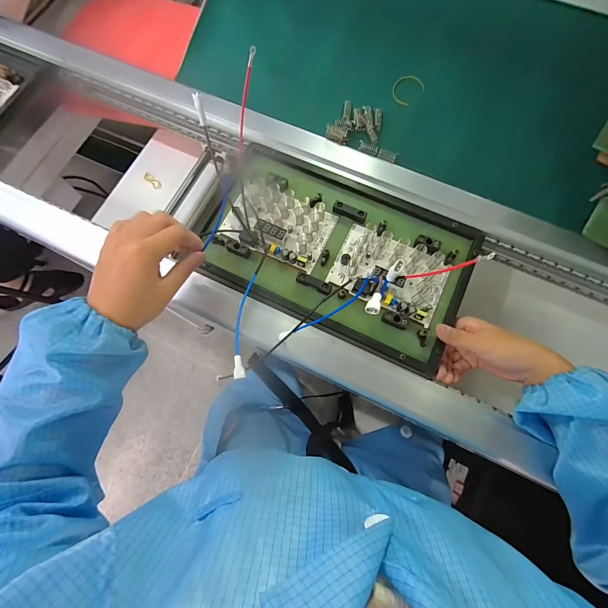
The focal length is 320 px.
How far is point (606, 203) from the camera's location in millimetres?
364

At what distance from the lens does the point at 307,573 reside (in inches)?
6.70

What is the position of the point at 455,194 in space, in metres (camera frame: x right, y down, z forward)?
(0.206, -0.149, 0.430)

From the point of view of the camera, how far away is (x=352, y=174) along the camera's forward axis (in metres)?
0.432

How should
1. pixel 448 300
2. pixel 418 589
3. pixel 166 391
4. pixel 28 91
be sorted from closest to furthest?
pixel 418 589
pixel 448 300
pixel 28 91
pixel 166 391

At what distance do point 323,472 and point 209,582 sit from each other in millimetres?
117

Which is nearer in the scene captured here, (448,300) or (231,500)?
(231,500)

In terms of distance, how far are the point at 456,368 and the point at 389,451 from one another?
0.614ft

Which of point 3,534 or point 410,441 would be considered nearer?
point 3,534

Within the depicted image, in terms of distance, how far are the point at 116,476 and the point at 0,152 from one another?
0.935 metres

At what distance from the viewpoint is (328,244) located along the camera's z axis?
16.18 inches

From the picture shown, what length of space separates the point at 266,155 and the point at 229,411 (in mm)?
402

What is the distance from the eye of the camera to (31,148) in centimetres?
60.4

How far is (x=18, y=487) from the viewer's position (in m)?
0.259

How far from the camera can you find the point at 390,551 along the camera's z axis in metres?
0.200

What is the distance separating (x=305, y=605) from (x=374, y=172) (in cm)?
44.5

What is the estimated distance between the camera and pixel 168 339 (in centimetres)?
114.9

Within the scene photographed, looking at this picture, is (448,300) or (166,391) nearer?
(448,300)

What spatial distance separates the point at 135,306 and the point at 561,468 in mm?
432

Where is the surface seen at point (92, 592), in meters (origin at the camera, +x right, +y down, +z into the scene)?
(-0.115, 0.157, 0.171)

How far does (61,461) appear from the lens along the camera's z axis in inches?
10.92

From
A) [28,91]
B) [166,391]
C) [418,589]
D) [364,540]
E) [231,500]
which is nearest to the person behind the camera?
[418,589]

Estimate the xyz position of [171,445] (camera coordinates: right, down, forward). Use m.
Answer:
(-0.447, 0.475, 1.062)
